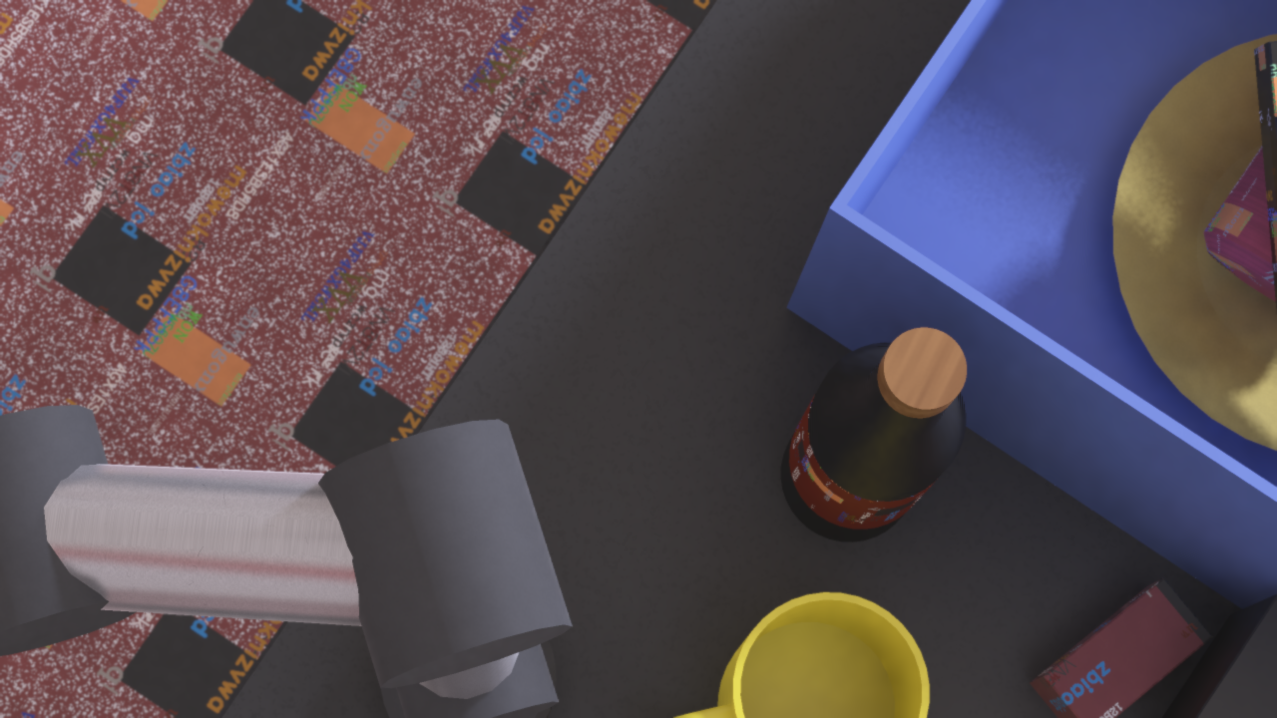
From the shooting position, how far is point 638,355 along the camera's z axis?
47.17 inches

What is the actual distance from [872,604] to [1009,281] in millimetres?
191

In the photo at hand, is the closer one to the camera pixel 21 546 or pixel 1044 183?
pixel 21 546

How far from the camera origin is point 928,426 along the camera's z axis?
1001 mm

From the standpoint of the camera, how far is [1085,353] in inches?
47.41

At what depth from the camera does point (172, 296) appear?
2149 millimetres

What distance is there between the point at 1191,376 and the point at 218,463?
110.4 centimetres

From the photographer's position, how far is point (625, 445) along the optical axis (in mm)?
1190

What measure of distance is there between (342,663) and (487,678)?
0.241 m

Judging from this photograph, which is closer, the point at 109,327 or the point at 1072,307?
the point at 1072,307

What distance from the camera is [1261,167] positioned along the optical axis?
1.165m

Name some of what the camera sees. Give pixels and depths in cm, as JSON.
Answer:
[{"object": "bottle", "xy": [876, 435], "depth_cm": 101.8}]

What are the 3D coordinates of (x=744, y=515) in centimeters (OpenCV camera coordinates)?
(4.7, 6.9, 118.5)

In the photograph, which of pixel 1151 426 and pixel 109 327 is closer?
pixel 1151 426

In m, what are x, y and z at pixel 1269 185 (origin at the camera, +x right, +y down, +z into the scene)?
(0.266, -0.073, 1.135)

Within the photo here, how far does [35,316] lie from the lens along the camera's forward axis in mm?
2141

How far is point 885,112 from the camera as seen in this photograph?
1.227m

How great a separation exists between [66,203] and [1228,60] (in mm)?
1195
